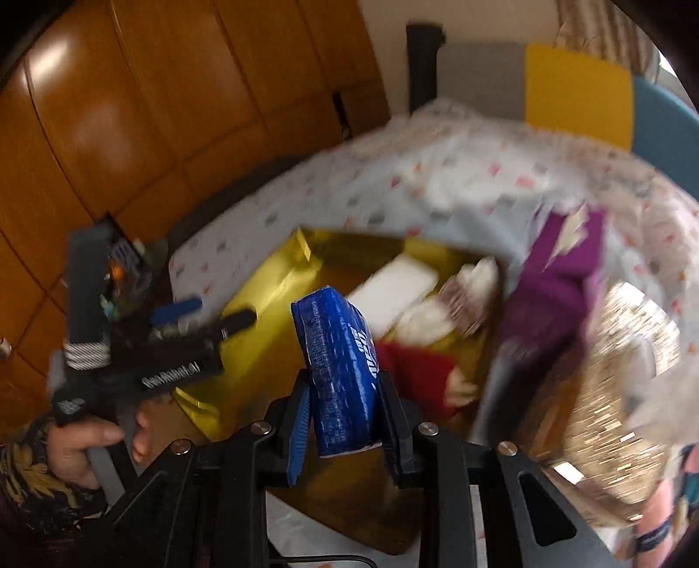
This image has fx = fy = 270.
If you measured straight from pixel [228, 261] to pixel [295, 89] with a ruler, what would you get? Measure in cm.
96.4

quick q: pixel [443, 394] under 30 cm from the cam? (Y/N)
Y.

What is the distance between pixel [542, 146] and pixel [138, 231], measured point to point? Measure in cm.
134.2

how far pixel [152, 256] from pixel [443, 394]
Measure in cm.
85.4

